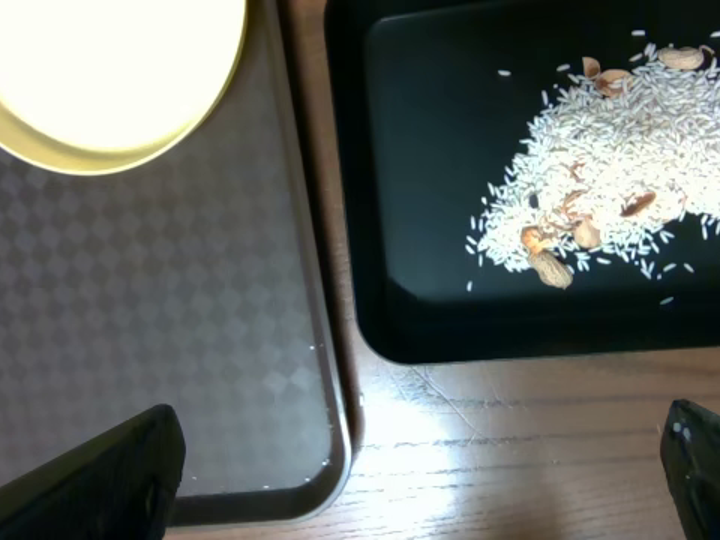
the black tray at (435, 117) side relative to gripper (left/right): right
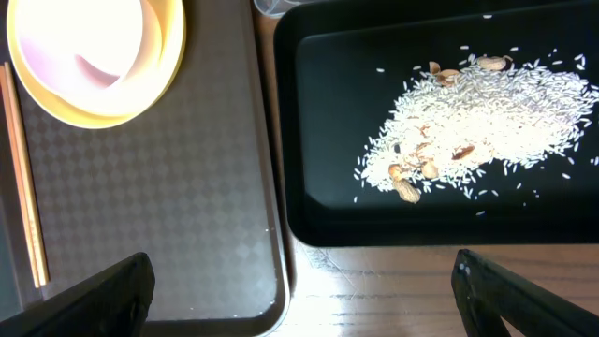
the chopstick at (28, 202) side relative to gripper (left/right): left
